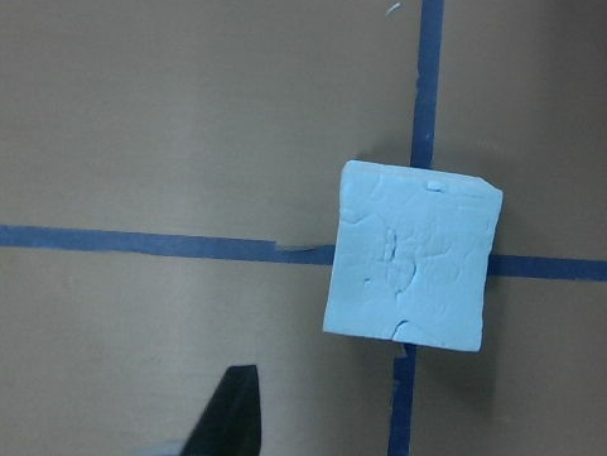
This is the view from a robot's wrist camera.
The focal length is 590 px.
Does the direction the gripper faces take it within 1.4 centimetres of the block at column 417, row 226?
no
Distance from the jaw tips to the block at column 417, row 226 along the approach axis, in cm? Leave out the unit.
5.3
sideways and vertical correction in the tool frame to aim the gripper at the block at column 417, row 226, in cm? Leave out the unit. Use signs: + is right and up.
(-0.3, 3.0)
